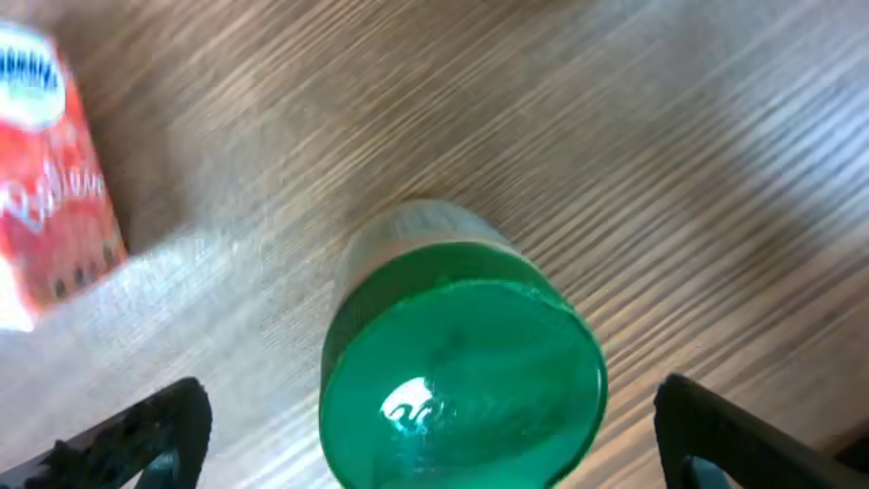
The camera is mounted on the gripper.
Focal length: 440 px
1. A bar sliding in from the left side of the image would reach which one last, the jar near (462, 381) or the red packet near (48, 177)? Answer in JSON.
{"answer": "the jar"}
2. A crop window is centered on the red packet near (48, 177). To re-center it on the jar near (462, 381), which way should it slide, right or left? Answer in JSON.
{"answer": "right"}
